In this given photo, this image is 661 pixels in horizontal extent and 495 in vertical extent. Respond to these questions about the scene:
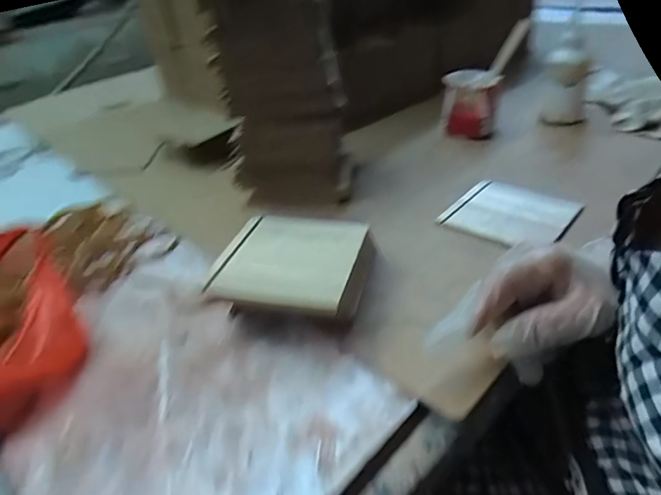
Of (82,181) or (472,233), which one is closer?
(472,233)

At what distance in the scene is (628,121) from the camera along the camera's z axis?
0.586m

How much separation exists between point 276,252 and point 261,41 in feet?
0.660

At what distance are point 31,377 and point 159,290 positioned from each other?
119 millimetres

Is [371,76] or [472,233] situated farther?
[371,76]

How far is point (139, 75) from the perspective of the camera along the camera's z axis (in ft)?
3.522

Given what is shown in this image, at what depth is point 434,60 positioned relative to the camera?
81.9 cm

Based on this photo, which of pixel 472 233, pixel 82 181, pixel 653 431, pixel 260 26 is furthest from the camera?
pixel 82 181

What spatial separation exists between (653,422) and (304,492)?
7.01 inches

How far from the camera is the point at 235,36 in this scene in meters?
0.364

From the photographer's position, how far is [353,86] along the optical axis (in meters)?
0.647

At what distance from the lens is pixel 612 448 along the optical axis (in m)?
0.313

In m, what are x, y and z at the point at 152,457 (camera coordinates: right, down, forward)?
(-0.107, 0.126, 0.264)

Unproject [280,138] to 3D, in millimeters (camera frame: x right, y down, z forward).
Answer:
(-53, -115, 468)

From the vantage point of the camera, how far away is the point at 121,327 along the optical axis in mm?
357

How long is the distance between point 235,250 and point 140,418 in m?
0.137

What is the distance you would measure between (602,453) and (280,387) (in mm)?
238

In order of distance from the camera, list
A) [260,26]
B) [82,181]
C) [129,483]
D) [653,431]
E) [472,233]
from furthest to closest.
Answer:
[82,181] → [472,233] → [260,26] → [129,483] → [653,431]

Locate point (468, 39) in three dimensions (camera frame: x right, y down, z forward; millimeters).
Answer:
(273, -411, 870)

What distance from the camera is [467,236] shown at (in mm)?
423

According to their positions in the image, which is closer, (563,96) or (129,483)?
(129,483)

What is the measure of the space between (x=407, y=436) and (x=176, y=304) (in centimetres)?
21.9

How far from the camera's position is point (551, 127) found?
637 millimetres
